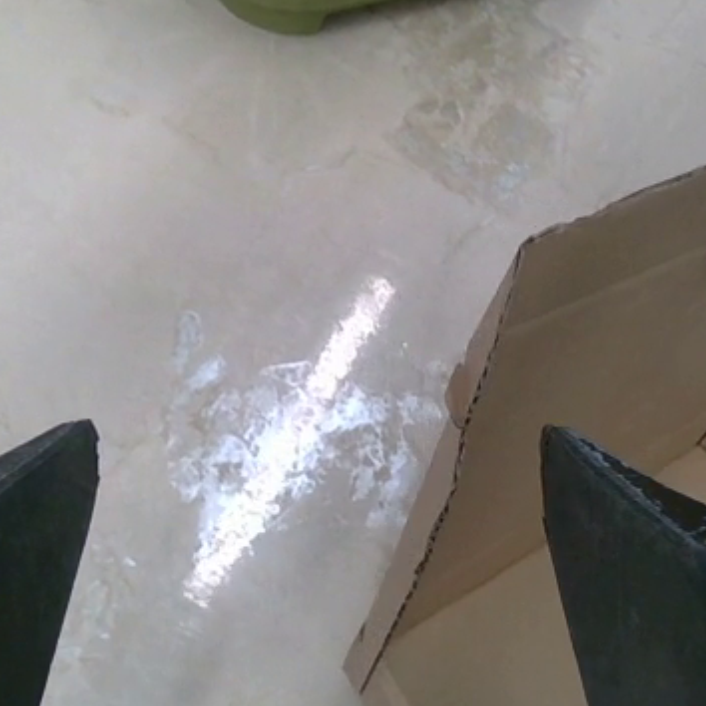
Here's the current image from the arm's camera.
Is the gripper pointing at the box @ <621, 332> tightly enough, meaning within 1.1 in? Reply YES or NO. -> NO
Tell me how much farther the gripper must advance to line up with the box @ <621, 332>. Tell me briefly. -> 1.4 in forward.
